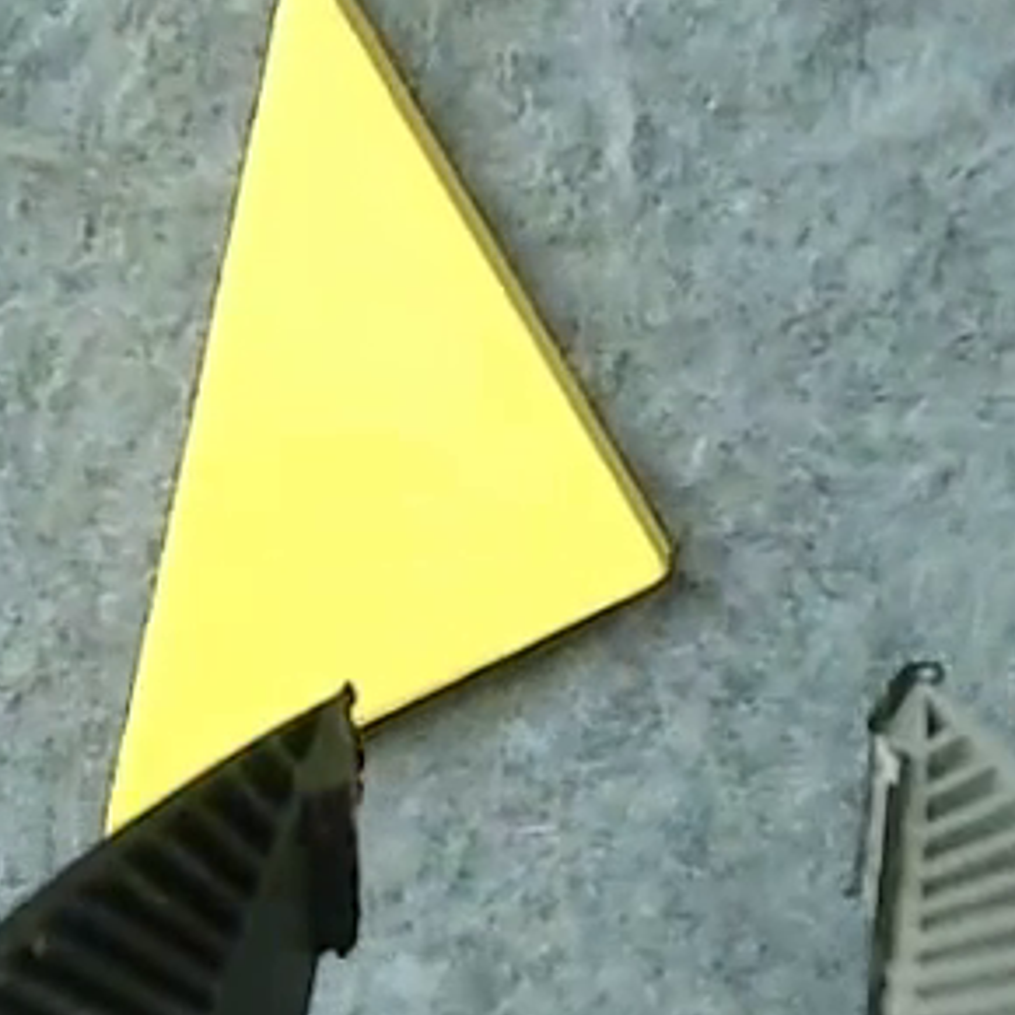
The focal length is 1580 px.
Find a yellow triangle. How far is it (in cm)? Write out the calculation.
Pixel: (404, 509)
Opposite edges: (200, 386), (632, 477)
Apparent span = √((632 − 200)² + (477 − 386)²) = 441 px
True span ≈ 4.5 cm
Depth = focal length × true span / apparent span = 1580 × 4.5 / 441 = 16.1 cm
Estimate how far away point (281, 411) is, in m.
0.161
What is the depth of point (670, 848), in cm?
17.1
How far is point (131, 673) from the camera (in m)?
0.174
